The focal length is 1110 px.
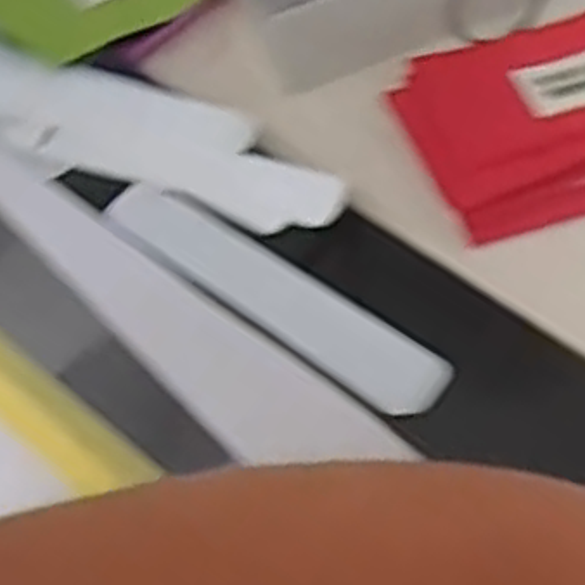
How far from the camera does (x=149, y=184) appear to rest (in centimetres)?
50.2

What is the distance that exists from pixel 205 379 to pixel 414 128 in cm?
18.0

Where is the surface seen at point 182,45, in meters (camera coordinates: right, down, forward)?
(-0.057, -0.128, 0.574)

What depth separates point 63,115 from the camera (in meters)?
0.529

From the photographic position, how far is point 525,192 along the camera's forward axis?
496 millimetres

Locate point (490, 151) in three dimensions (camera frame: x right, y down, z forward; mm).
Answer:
(91, -65, 503)

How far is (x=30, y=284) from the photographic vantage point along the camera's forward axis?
2.091ft

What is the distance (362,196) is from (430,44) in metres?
0.111

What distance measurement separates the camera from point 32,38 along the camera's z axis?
575 mm

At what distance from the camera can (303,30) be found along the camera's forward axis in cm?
54.8

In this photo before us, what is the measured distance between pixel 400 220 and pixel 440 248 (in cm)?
2.1

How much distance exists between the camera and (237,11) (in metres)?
0.559

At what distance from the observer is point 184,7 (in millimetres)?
582

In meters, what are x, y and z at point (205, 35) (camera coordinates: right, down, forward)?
(-0.045, -0.133, 0.570)

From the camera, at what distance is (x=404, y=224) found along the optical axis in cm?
48.7
